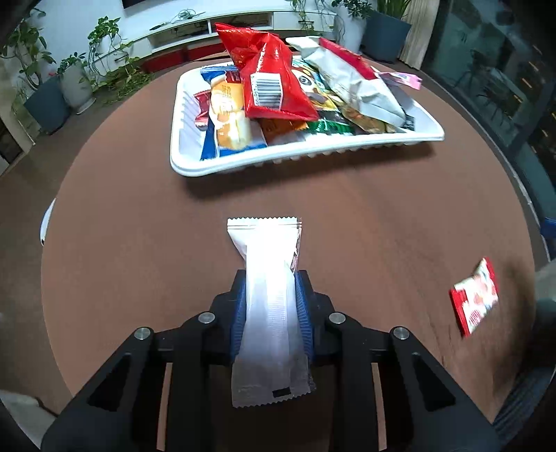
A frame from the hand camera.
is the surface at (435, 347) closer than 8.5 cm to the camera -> No
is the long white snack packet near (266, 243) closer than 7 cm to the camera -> No
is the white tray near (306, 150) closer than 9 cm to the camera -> No
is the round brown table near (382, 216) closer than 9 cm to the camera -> No
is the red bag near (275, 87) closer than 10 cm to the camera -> No
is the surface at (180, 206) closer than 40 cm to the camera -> Yes
